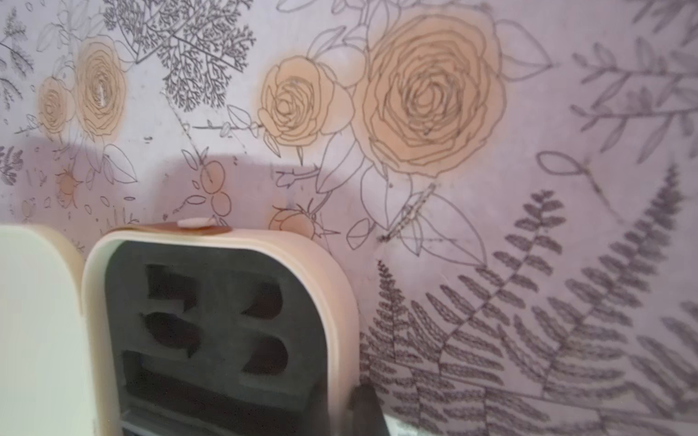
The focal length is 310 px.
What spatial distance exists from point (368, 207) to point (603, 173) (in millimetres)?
56

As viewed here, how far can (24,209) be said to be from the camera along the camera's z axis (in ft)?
0.586

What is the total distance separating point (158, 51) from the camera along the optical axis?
12.3 centimetres

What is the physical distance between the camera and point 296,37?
9.9 cm

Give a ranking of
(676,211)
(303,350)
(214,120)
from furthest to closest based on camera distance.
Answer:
(214,120) → (303,350) → (676,211)

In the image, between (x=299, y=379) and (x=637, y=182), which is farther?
(x=299, y=379)

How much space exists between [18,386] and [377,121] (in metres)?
0.194

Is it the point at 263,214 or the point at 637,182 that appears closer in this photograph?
the point at 637,182

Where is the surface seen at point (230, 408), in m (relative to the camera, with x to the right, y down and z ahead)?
(-0.042, 0.062, 0.105)

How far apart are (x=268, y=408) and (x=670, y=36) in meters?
0.137

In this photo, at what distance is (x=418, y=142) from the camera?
0.086 metres

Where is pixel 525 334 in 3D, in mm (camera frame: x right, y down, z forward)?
(46, 29, 81)

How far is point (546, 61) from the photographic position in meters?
0.074

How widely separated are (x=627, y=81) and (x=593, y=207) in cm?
2.6

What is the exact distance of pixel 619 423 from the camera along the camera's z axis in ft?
0.246

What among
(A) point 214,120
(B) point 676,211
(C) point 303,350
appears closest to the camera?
(B) point 676,211

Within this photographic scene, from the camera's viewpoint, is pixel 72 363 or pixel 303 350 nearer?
pixel 303 350

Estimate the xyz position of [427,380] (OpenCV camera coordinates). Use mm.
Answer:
(23, 45, 90)

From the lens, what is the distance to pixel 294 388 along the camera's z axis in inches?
3.72

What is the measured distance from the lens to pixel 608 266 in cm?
7.3

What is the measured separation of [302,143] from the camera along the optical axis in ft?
0.330

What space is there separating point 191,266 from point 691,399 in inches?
5.26
